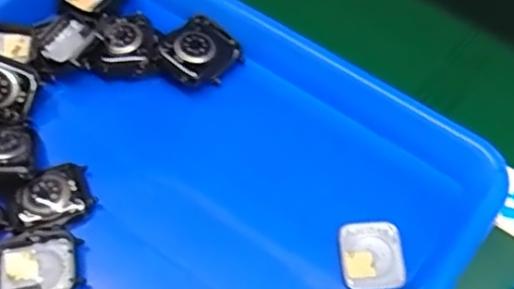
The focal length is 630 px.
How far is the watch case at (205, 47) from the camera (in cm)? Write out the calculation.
Endpoints: (169, 79), (221, 27)
Physical span ≈ 4.7 cm
Span in the image = √((221 - 169)² + (79 - 27)²) = 74 px
Depth = focal length × physical span / span in the image = 630 × 4.7 / 74 = 40.0 cm
